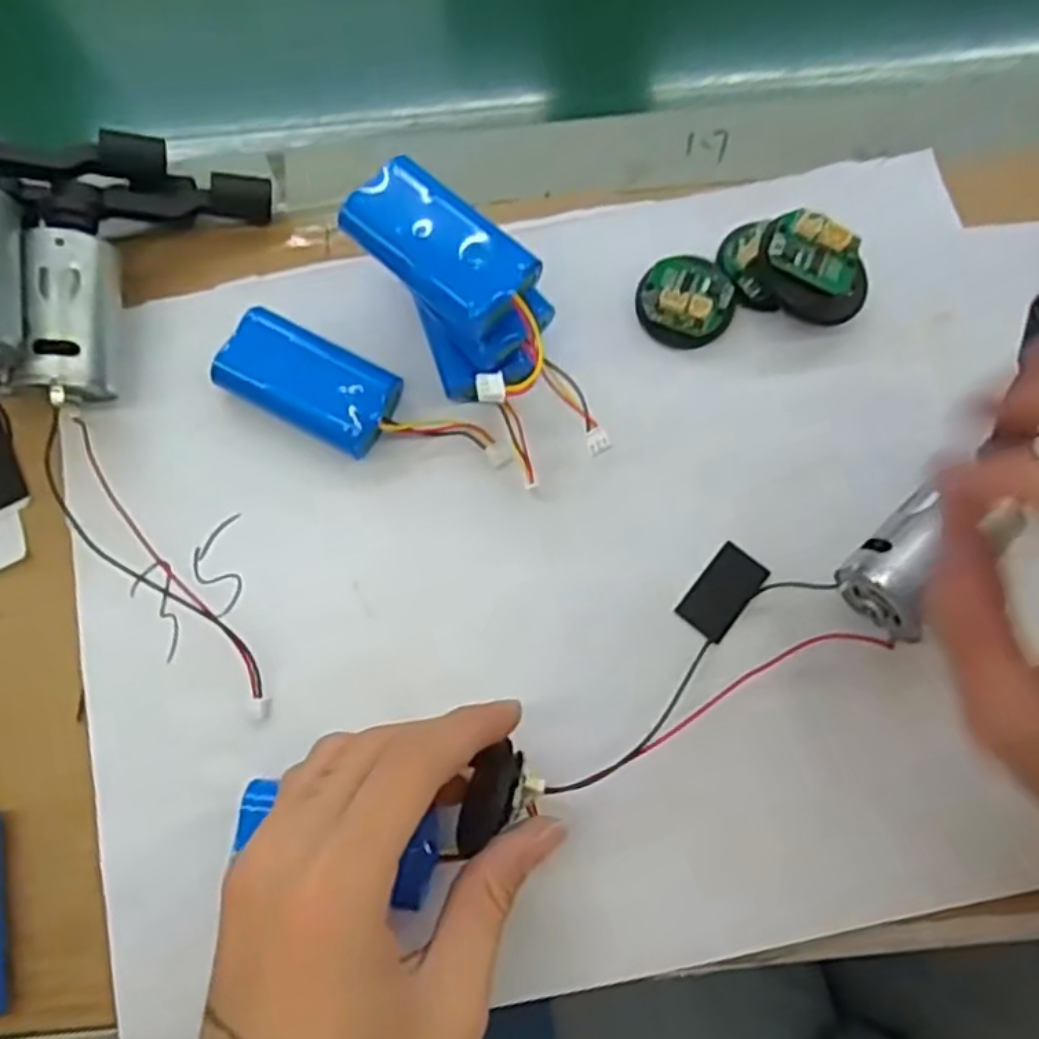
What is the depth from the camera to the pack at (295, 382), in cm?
31.1
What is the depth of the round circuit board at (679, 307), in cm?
32.1
